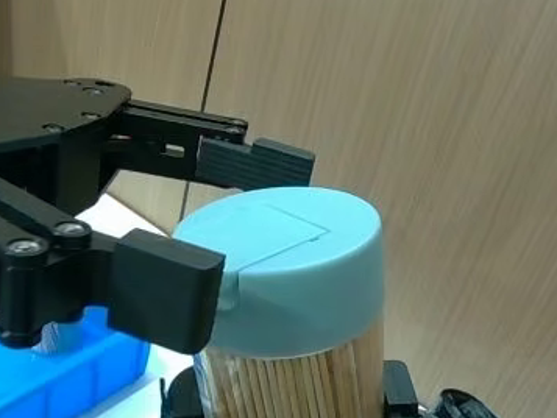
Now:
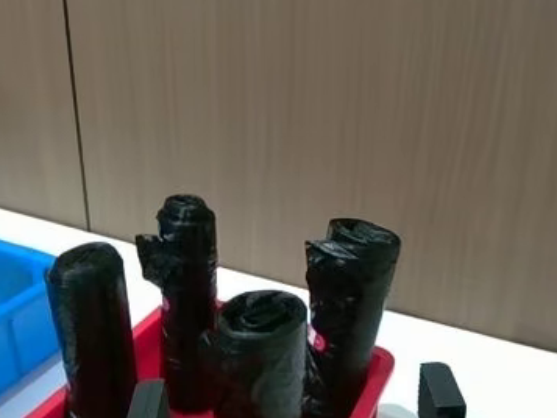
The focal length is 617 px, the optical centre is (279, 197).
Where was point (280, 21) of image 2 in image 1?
[431, 125]
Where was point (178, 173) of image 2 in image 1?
hidden
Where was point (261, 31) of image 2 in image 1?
[408, 128]
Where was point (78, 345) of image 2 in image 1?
out of view
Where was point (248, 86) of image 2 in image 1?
[378, 173]
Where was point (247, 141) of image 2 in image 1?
hidden
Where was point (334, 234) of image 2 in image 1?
[441, 411]
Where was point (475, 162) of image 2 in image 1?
out of view
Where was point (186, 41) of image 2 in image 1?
[329, 108]
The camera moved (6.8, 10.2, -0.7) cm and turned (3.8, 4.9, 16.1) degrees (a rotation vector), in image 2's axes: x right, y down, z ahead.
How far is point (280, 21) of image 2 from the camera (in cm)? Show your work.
In image 1: (431, 125)
Lens distortion: small
Without the rotation = (431, 125) rotated by (-3.8, -4.9, -16.1) degrees = (356, 135)
Shift in y = 135 - 21 = 114 px
Pixels from centre = 135 - 197 = -62 px
Depth = (focal length * move down - pixels from centre * move ahead) / shift = (617 * 10.2 - (-62) * (-0.7)) / 114 = (6293.4 - 43.4) / 114 = 6250 / 114 = 54.8 cm
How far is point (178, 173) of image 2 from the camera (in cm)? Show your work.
In image 1: hidden, so can't triangulate
Estimated depth ≈ 65.2 cm
